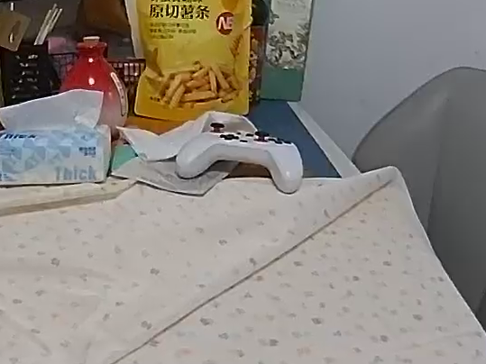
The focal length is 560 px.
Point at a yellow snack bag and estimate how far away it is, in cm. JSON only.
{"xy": [194, 34], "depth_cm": 82.5}
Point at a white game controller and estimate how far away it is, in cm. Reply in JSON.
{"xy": [282, 163], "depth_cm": 63.9}
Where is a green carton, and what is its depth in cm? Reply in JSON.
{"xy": [290, 12], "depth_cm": 96.1}
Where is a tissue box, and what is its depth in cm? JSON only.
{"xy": [51, 156], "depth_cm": 60.7}
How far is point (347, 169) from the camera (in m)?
0.738
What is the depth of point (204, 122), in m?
0.711
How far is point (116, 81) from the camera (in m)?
0.746
